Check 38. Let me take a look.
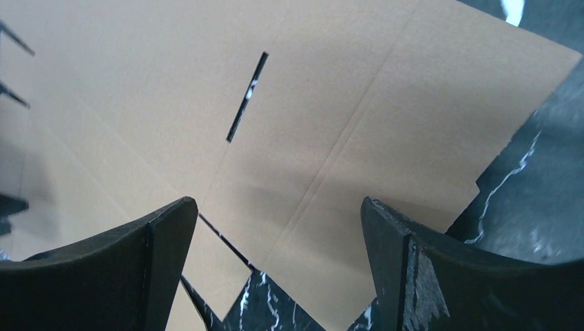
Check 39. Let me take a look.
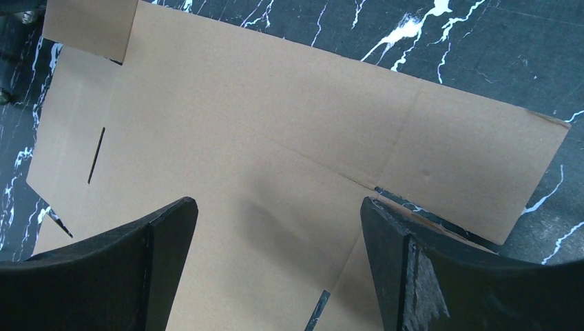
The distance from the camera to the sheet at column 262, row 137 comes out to 8in.
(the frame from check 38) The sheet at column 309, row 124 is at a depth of 6in.
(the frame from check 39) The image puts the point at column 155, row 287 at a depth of 4in.
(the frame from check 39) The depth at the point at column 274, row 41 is 8in.
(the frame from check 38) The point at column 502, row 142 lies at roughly 5in from the camera.
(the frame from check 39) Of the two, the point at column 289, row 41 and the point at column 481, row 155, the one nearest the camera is the point at column 481, row 155.
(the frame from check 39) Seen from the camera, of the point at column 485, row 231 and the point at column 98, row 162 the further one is the point at column 98, row 162.
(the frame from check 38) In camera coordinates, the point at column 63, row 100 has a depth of 11in.
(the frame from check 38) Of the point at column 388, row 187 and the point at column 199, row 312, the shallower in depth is the point at column 388, row 187.
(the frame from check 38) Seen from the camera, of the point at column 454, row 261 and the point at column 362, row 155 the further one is the point at column 362, row 155.
